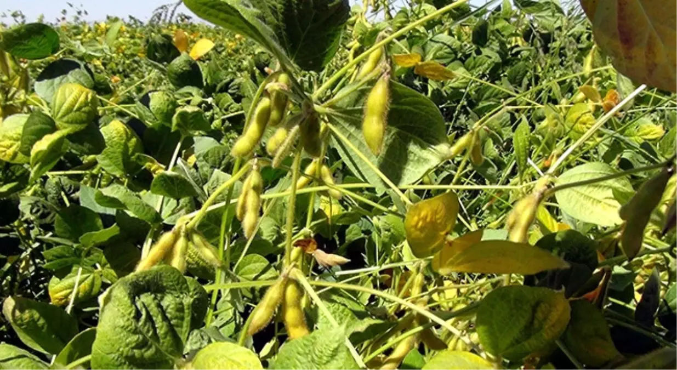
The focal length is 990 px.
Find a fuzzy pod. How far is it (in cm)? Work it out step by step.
Position in the image: (642, 211)
Opposite edges: (624, 251), (663, 167)
Apparent size = √((663 - 624)² + (251 - 167)²) = 93 px
Actual size ≈ 4.8 cm
Depth = focal length · actual size / apparent size = 990 · 4.8 / 93 = 51.1 cm
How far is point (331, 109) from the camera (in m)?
0.611
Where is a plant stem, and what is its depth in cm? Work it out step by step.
Position in the image: (395, 300)
Opposite edges: (308, 281), (475, 346)
Apparent size = √((475 - 308)² + (346 - 281)²) = 179 px
Actual size ≈ 9.4 cm
Depth = focal length · actual size / apparent size = 990 · 9.4 / 179 = 52.0 cm
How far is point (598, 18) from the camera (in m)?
0.414
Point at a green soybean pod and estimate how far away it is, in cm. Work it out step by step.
Position in the image: (376, 114)
Opposite edges: (371, 152), (383, 74)
Apparent size = √((383 - 371)² + (152 - 74)²) = 79 px
Actual size ≈ 4.5 cm
Depth = focal length · actual size / apparent size = 990 · 4.5 / 79 = 56.4 cm
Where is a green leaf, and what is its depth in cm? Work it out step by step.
Position in the image: (504, 259)
Opposite edges: (441, 265), (567, 265)
Apparent size = 567 - 441 = 126 px
Actual size ≈ 6.7 cm
Depth = focal length · actual size / apparent size = 990 · 6.7 / 126 = 52.6 cm
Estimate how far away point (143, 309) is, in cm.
51.0
